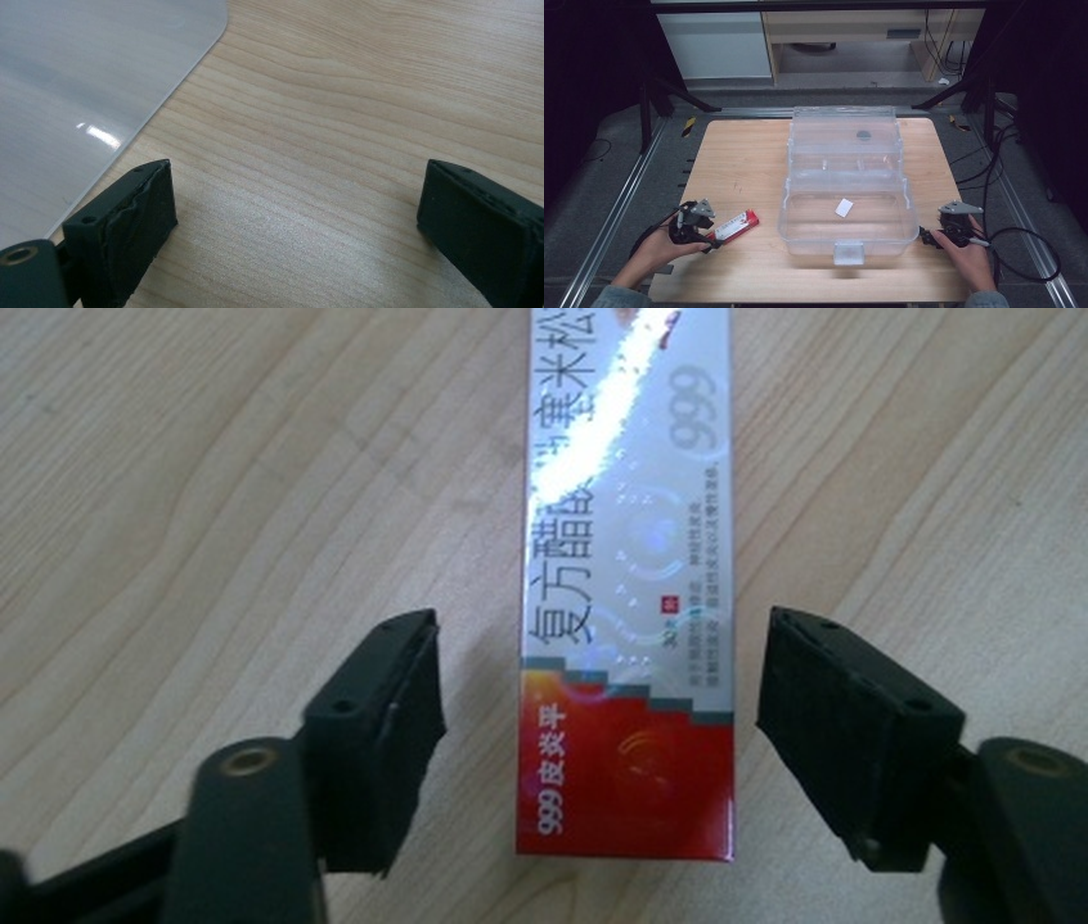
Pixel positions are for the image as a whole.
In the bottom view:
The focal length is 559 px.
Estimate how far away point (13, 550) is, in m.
0.130
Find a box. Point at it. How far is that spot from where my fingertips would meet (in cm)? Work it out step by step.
Where the fingertips would meet: pixel (592, 653), depth ≈ 11.4 cm
Box: pixel (629, 593), depth ≈ 10.7 cm
Forward = object depth - fingertip depth = 10.7 - 11.4 = -0.7 cm
Right of the fingertips ≈ 0.7 cm
Down from the fingertips ≈ -1.2 cm
Distance = sqrt(forward^2 + right^2 + down^2) = sqrt((-0.7)^2 + 0.7^2 + (-1.2)^2) = 1.6 cm
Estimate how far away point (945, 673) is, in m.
0.122
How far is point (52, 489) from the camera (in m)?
0.131
